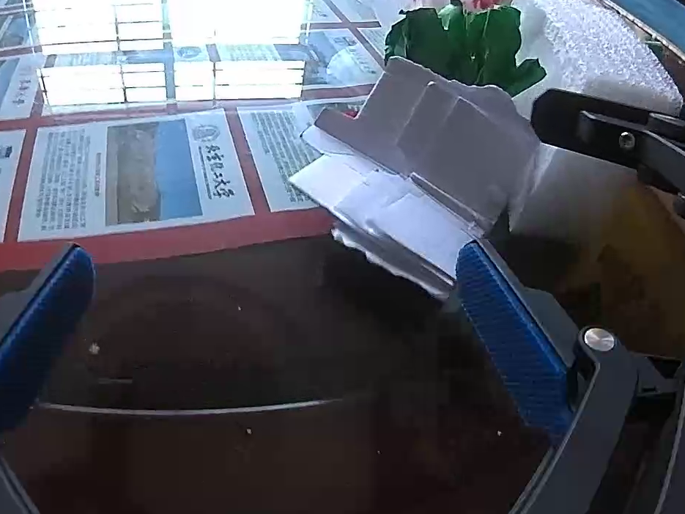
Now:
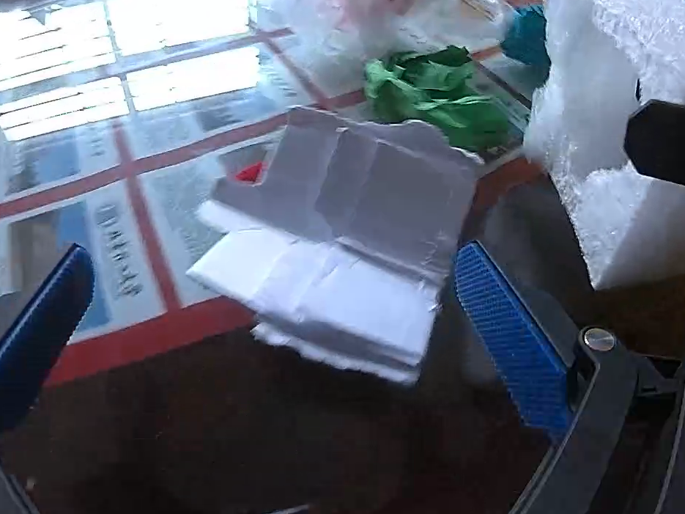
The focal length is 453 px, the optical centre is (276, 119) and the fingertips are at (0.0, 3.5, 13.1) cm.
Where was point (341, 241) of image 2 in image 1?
[414, 175]
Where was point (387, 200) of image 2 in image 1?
[457, 149]
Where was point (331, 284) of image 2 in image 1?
[399, 208]
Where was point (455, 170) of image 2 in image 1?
[517, 134]
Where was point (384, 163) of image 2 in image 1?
[461, 118]
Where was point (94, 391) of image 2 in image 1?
[178, 271]
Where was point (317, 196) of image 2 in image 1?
[401, 135]
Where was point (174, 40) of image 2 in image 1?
[267, 14]
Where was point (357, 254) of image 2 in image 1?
[425, 188]
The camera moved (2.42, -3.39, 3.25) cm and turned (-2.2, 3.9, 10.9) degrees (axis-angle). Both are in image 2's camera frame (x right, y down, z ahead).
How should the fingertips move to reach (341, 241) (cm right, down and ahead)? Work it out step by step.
Match in image 1: (414, 175)
Lens distortion: small
Without the rotation = (414, 175) rotated by (2.2, -3.9, -10.9) degrees = (387, 133)
Shift in y = 133 - 241 = -108 px
Pixels from centre = 133 - 119 = 14 px
Depth = (focal length * move down - pixels from centre * move ahead) / shift = (453 * (-3.39) - 14 * 3.25) / (-108) = (-1535.67 - 45.5) / (-108) = -1581.17 / (-108) = 14.6 cm
Right of the camera ~ 2.2 cm
Down from the camera ~ 4.1 cm
From the fingertips = (right, down, depth) - fingertips = (2.2, 4.1, 14.6) - (0.0, 3.5, 13.1) = (2.2, 0.6, 1.5) cm
Would the fingertips close on that exact spot? maybe
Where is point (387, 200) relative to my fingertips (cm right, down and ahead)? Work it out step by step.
Match in image 1: (457, 149)
Lens distortion: small
Without the rotation = (457, 149) rotated by (2.2, -3.9, -10.9) degrees = (423, 100)
Shift in y = 100 - 200 = -100 px
Pixels from centre = 100 - 119 = -19 px
Depth = (focal length * move down - pixels from centre * move ahead) / shift = (453 * (-3.39) - (-19) * 3.25) / (-100) = (-1535.67 - (-61.75)) / (-100) = -1473.92 / (-100) = 14.7 cm
Right of the camera ~ 3.8 cm
Down from the camera ~ 2.7 cm
From the fingertips = (right, down, depth) - fingertips = (3.8, 2.7, 14.7) - (0.0, 3.5, 13.1) = (3.8, -0.8, 1.6) cm
Would the fingertips close on that exact spot? no
